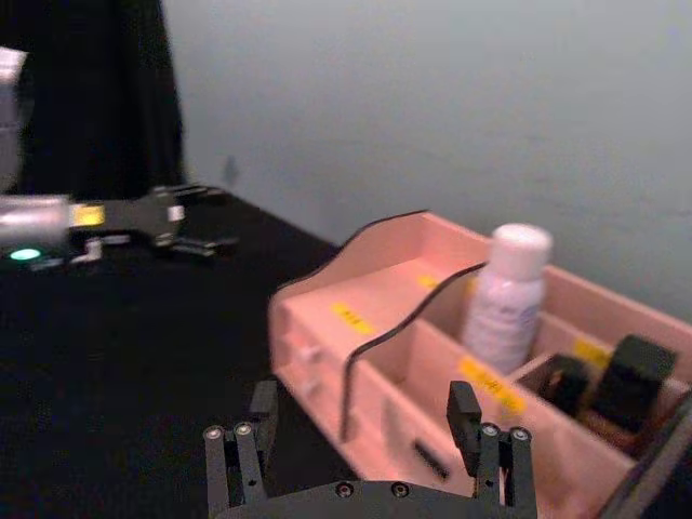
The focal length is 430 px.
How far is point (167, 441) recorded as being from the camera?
342mm

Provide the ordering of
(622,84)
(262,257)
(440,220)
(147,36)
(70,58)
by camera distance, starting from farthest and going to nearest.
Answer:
(147,36) → (70,58) → (262,257) → (440,220) → (622,84)

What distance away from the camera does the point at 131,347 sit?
0.44 m

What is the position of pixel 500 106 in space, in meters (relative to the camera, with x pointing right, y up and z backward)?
(0.161, 0.157, -0.434)

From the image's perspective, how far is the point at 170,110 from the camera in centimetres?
96.1

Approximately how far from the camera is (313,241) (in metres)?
0.71

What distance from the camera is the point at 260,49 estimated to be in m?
0.70

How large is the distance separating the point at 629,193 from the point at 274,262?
0.45m

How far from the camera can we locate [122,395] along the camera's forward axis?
38.4 cm

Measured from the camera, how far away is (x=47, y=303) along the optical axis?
19.73 inches

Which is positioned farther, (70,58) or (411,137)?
(70,58)

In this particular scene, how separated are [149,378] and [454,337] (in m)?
0.29

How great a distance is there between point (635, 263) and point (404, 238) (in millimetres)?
213

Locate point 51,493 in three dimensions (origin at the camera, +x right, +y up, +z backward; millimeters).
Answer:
(-206, -165, -299)

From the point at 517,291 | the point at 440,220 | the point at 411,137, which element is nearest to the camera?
the point at 517,291

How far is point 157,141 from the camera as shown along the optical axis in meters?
0.97

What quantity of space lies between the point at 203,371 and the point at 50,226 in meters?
0.19

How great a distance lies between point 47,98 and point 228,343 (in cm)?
70.4

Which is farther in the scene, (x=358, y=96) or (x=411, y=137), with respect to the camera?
(x=358, y=96)

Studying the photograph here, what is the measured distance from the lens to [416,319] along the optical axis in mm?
329

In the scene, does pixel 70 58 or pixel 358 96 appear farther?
pixel 70 58

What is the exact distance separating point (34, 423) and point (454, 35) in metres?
0.54

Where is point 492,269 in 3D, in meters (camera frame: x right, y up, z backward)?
(0.097, -0.006, -0.278)
